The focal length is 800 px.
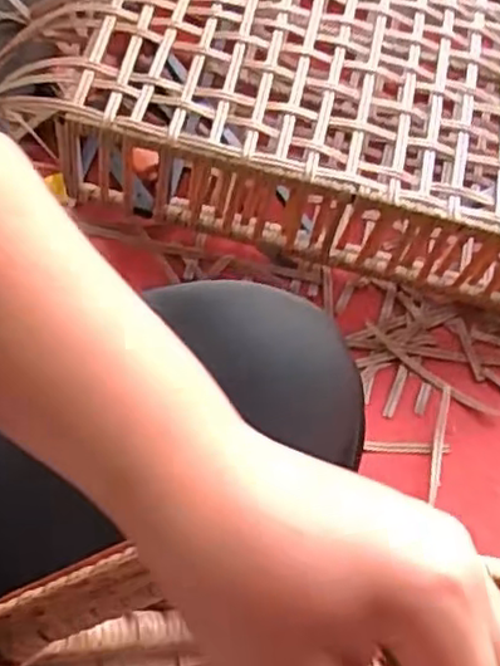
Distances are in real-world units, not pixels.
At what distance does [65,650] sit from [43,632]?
0.055m

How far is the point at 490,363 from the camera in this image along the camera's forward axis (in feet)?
3.218

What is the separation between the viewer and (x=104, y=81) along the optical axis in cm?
89.8

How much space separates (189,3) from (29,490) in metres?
0.753

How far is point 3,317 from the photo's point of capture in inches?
8.88

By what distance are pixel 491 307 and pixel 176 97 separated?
0.439 m

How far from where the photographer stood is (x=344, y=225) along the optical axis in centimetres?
94.2

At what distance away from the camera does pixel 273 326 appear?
45.4 centimetres

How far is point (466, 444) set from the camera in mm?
917

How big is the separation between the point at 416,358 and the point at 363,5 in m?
0.431

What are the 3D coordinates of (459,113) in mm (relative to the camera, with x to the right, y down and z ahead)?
(244, -250, 960)

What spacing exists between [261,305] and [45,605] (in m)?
0.211

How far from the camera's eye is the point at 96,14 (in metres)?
0.950

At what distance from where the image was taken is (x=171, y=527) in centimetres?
21.0

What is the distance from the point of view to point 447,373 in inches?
38.09

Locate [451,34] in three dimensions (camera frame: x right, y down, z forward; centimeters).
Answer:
(24.3, -35.3, 100.2)

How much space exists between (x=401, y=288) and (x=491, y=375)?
0.154m

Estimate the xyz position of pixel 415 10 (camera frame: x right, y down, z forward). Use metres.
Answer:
(0.199, -0.382, 1.004)
